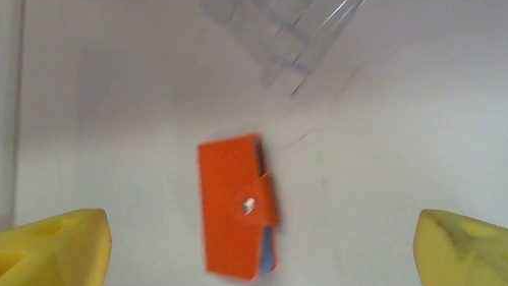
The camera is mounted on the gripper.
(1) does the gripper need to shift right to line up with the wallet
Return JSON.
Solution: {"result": false}
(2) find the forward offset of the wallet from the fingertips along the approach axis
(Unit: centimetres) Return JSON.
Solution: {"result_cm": 15.7}
